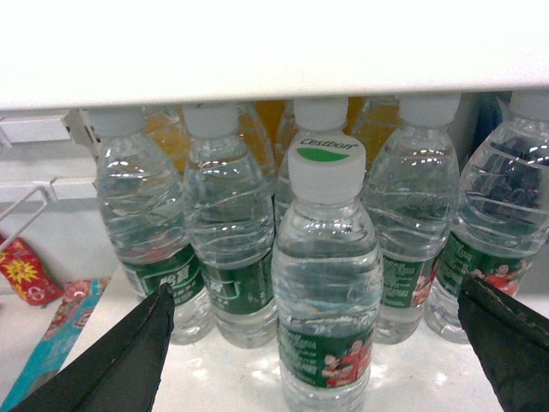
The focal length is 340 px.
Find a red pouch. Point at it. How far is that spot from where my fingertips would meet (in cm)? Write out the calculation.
Where the fingertips would meet: at (311, 291), depth ≈ 10.1 cm
Red pouch: at (21, 268), depth ≈ 63.9 cm
Forward = object depth - fingertip depth = 63.9 - 10.1 = 53.8 cm
Right of the fingertips ≈ -49.4 cm
Down from the fingertips ≈ 8.0 cm
Total distance = √(forward² + right² + down²) = √(53.8² + (-49.4)² + 8.0²) = 73.5 cm
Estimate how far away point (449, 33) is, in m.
0.096
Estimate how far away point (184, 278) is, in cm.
27.4
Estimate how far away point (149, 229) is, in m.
0.240
